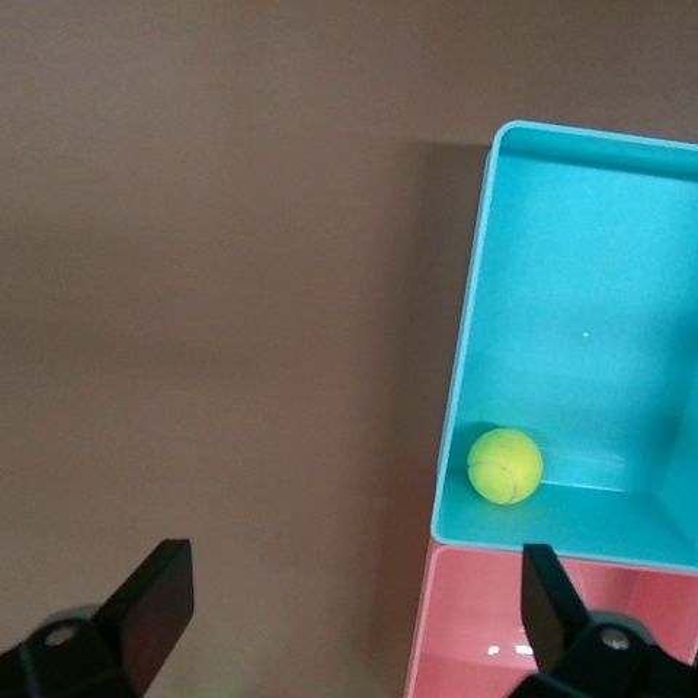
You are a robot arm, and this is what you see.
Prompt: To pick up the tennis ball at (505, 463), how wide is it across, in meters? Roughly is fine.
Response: 0.06 m.

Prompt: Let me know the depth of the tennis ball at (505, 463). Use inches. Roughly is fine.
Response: 19 in.

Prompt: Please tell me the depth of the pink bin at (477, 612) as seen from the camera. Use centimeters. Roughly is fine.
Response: 58 cm.

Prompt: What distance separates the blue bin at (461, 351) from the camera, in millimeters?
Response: 414 mm.

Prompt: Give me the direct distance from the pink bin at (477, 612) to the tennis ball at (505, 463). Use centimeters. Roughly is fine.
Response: 21 cm.

